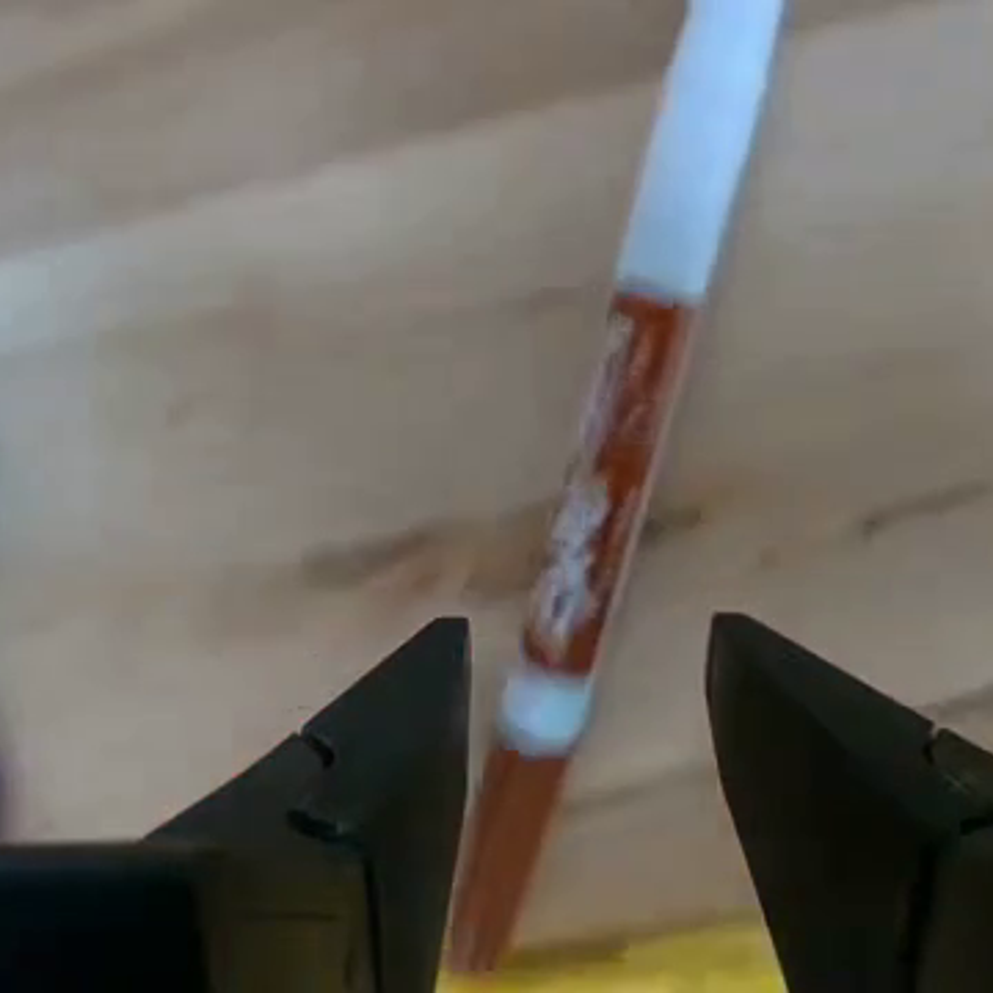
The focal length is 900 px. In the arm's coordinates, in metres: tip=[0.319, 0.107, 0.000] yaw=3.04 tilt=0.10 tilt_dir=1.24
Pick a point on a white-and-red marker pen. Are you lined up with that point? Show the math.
White-and-red marker pen: pixel (622, 415)
Where the gripper would land: (590, 605)
Offset right in the image ≈ 0.002 m
Offset up in the image ≈ 0.025 m
Image right, in the arm's axes = (cos(yaw), sin(yaw)) = (cos(3.04), sin(3.04)) = (-0.995, 0.101)
Image up, in the arm's axes = (-sin(yaw), cos(yaw)) = (-0.101, -0.995)
Move = offset right × image right + offset up × image up = 0.002 × (-0.995, 0.101) + 0.025 × (-0.101, -0.995) = (-0.005, -0.025) m
Target = tip + move = (0.319, 0.107) + (-0.005, -0.025) = (0.314, 0.082) m
Length of the move = √((-0.005)² + (-0.025)²) = 0.025 m
Lined up (within 0.02 m)? 0.025 ≥ 0.02, so no
